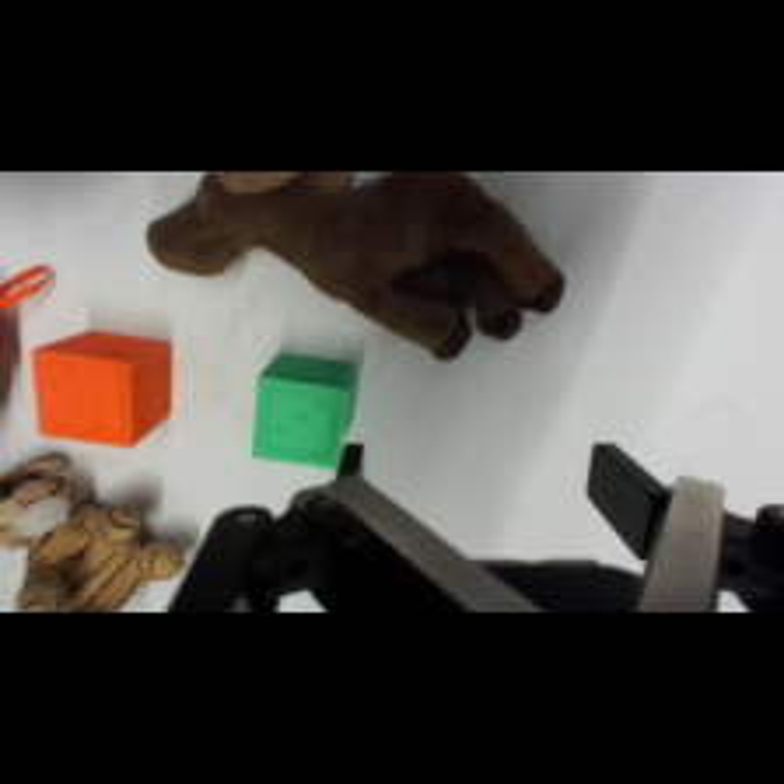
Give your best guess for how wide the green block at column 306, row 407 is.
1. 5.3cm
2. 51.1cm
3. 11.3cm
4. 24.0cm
1

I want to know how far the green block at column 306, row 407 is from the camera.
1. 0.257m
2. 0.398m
1

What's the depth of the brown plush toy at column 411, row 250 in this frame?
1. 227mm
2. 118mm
1

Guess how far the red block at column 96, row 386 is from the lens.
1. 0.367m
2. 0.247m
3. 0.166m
2

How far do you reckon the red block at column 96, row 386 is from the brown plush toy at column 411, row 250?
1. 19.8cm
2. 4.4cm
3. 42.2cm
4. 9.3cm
1

